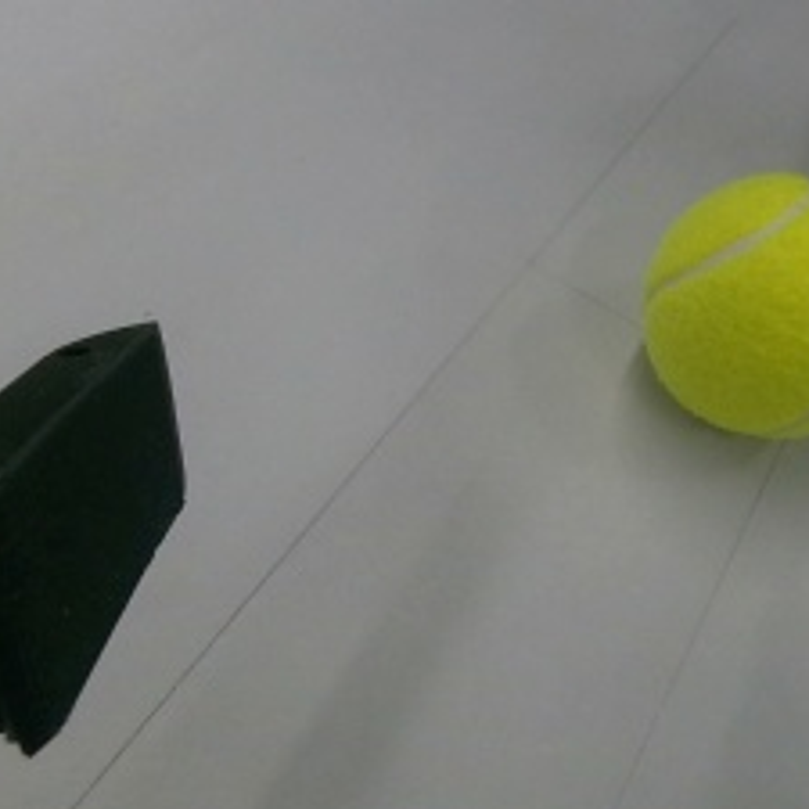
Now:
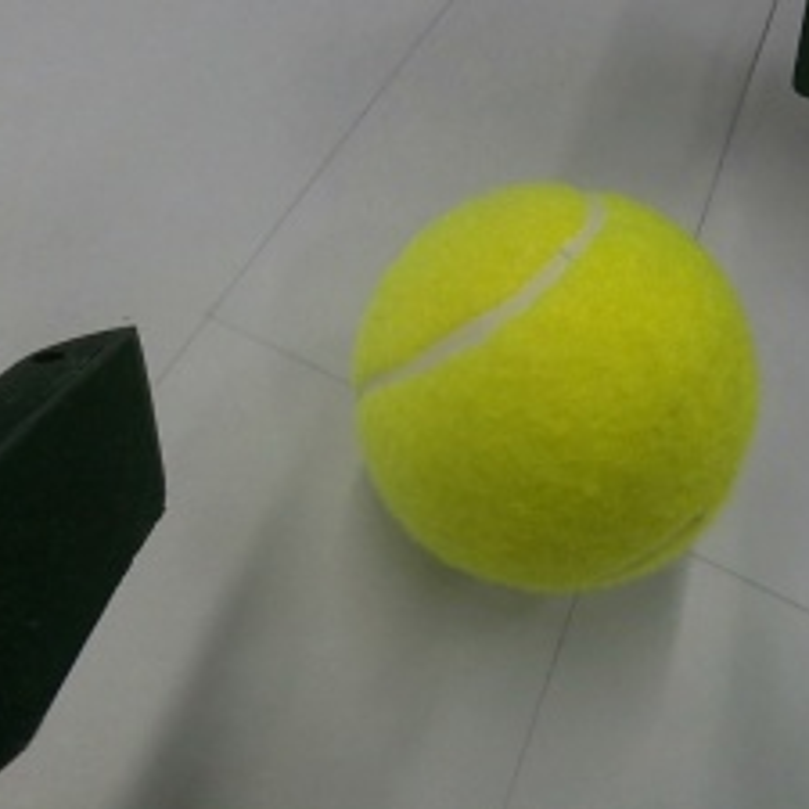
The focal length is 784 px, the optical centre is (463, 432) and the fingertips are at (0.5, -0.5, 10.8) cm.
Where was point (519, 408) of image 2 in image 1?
[767, 287]
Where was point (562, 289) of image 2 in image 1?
[798, 222]
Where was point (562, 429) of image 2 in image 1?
[792, 300]
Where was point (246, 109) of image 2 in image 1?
[546, 140]
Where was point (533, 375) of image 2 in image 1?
[778, 269]
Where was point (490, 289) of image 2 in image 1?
[752, 222]
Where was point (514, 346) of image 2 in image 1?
[767, 252]
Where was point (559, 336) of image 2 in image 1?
[795, 247]
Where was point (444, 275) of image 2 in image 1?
[719, 216]
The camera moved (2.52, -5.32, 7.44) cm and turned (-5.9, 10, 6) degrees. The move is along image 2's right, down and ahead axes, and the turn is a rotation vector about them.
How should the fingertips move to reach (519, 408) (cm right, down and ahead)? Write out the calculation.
In image 1: (767, 287)
Lens distortion: small
With the camera's turn undone = (767, 287) rotated by (5.9, -10, -6) degrees = (604, 187)
Disparity in y = 187 - 408 = -221 px
Pixels from centre = 187 - 432 = -245 px
Depth = (focal length * move down - pixels from centre * move ahead) / disparity = (784 * (-5.32) - (-245) * 7.44) / (-221) = (-4170.88 - (-1822.8)) / (-221) = -2348.08 / (-221) = 10.6 cm
Right of the camera = (x - centre x) * depth / focal length = (519 - 463) * 10.6 / 784 = 0.8 cm
Down from the camera = (y - centre y) * depth / focal length = (408 - 432) * 10.6 / 784 = -0.3 cm
Offset = (right, down, depth) - fingertips = (0.8, -0.3, 10.6) - (0.5, -0.5, 10.8) = (0.3, 0.2, -0.2) cm
Would the fingertips close on that exact spot? yes
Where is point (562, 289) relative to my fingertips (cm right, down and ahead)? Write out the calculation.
In image 1: (798, 222)
Lens distortion: small
With the camera's turn undone = (798, 222) rotated by (5.9, -10, -6) degrees = (628, 120)
Disparity in y = 120 - 289 = -169 px
Pixels from centre = 120 - 432 = -312 px
Depth = (focal length * move down - pixels from centre * move ahead) / disparity = (784 * (-5.32) - (-312) * 7.44) / (-169) = (-4170.88 - (-2321.28)) / (-169) = -1849.6 / (-169) = 10.9 cm
Right of the camera = (x - centre x) * depth / focal length = (562 - 463) * 10.9 / 784 = 1.4 cm
Down from the camera = (y - centre y) * depth / focal length = (289 - 432) * 10.9 / 784 = -2.0 cm
Offset = (right, down, depth) - fingertips = (1.4, -2.0, 10.9) - (0.5, -0.5, 10.8) = (0.9, -1.5, 0.1) cm
Would the fingertips close on that exact spot? maybe
